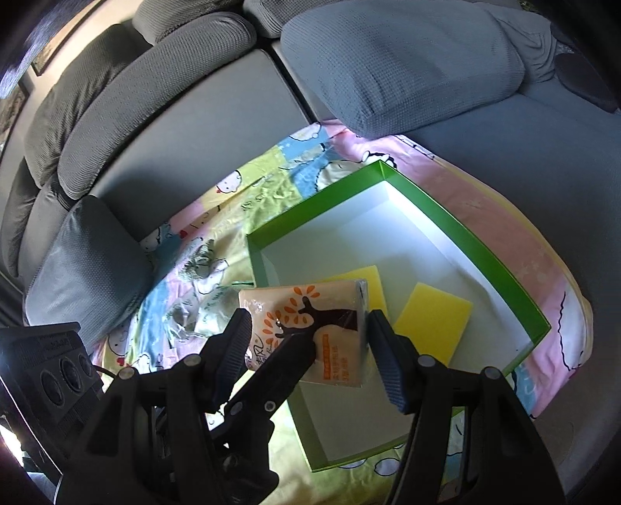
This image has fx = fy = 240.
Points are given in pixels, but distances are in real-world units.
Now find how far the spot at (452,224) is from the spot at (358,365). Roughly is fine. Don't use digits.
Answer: Sixteen centimetres.
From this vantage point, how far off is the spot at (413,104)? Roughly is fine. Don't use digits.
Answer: Thirty-seven centimetres.
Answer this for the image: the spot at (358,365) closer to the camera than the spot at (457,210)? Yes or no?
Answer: Yes.
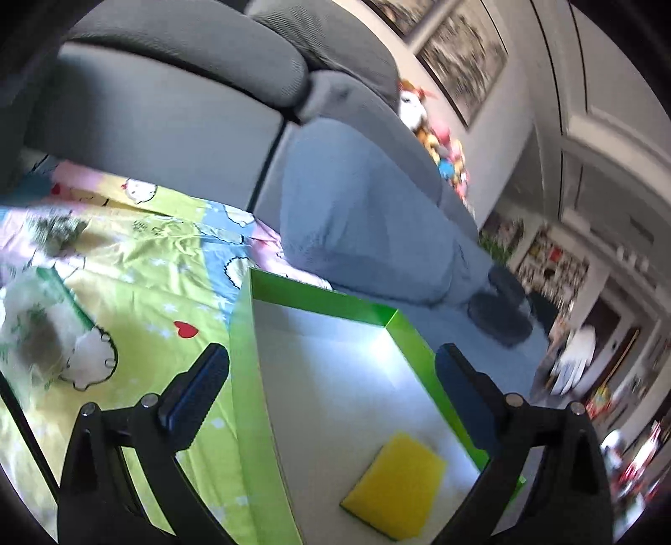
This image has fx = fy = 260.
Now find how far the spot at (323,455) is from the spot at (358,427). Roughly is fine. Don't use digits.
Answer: Five centimetres.
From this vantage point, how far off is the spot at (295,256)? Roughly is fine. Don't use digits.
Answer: Forty-eight centimetres.
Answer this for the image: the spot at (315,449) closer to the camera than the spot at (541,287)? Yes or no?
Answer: Yes.
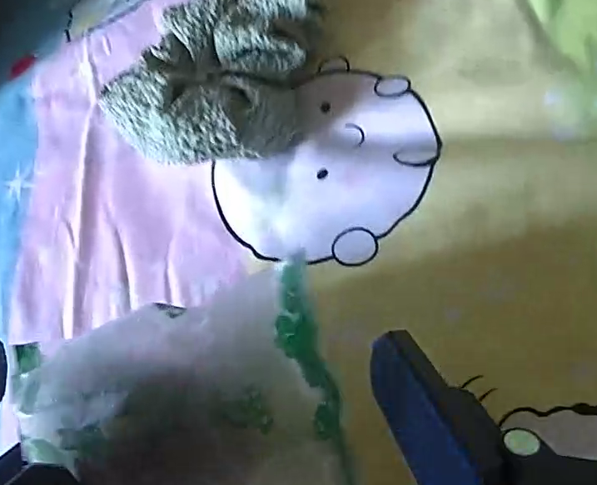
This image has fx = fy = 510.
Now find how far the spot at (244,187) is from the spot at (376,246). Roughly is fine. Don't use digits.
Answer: Five centimetres.
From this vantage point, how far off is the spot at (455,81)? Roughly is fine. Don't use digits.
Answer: Sixteen centimetres.
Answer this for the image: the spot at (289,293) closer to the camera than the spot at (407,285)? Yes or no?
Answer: Yes.
